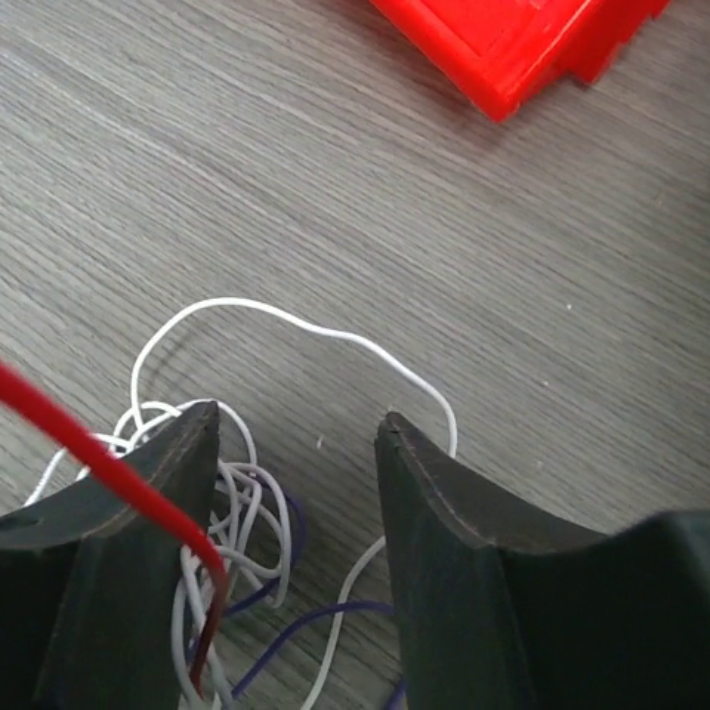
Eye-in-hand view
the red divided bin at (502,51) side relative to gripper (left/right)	right
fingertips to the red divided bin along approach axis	0.08m
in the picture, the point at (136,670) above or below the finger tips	below
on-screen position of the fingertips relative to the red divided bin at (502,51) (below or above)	below
